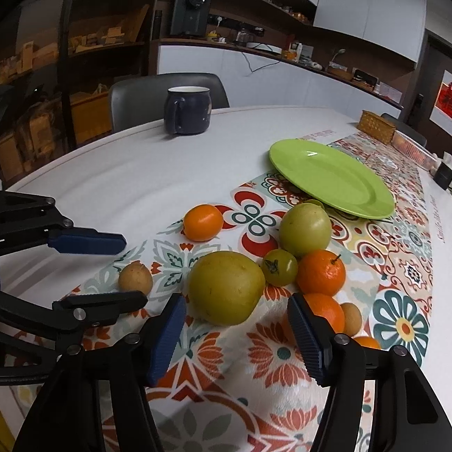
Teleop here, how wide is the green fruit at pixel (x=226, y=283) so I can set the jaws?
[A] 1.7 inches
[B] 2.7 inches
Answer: A
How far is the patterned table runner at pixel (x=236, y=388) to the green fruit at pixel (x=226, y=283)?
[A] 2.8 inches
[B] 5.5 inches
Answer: A
